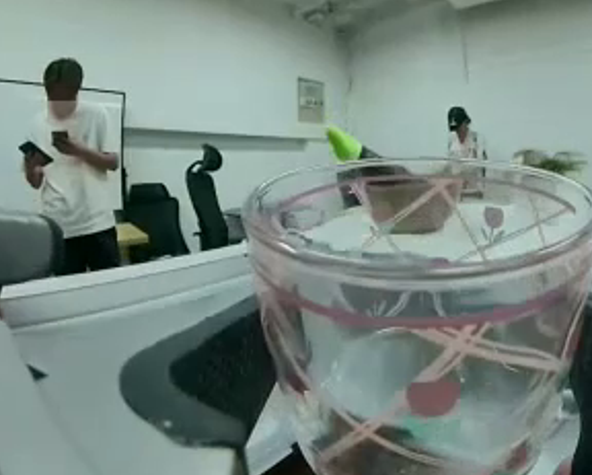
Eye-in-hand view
When the point at 463,151 and the point at 303,1 are compared by distance to the camera, the closer is the point at 463,151.
When the point at 473,116 and the point at 545,79 are compared by distance to the camera, the closer is the point at 545,79.
Looking through the camera, the point at 183,233 is about 332 cm away.
From the viewpoint of this photo, the point at 159,155 is 304 cm away.
From where the picture was taken, the point at 453,60 is about 295 cm away.
